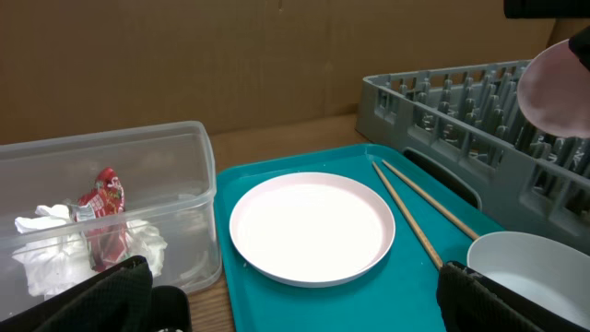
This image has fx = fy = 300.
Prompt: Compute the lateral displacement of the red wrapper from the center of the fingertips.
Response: Approximately 21.6 cm left.

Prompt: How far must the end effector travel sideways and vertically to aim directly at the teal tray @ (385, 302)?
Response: Approximately 8.3 cm right and 16.0 cm down.

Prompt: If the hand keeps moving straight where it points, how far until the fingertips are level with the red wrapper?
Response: 20.8 cm.

